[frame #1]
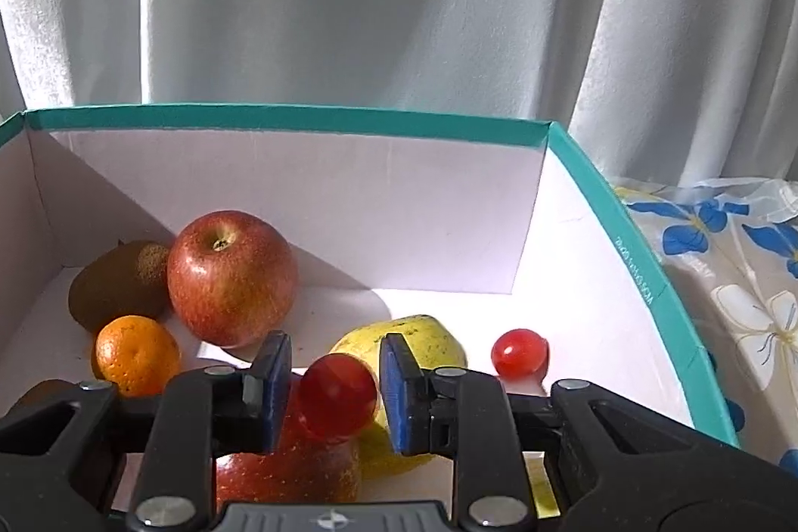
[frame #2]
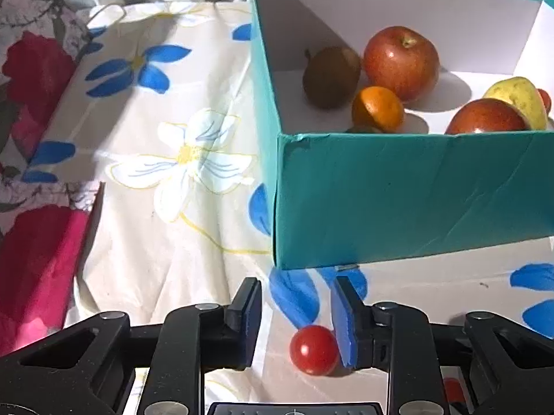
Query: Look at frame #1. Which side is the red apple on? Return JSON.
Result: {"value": "left"}
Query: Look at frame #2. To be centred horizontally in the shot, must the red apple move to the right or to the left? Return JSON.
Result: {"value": "left"}
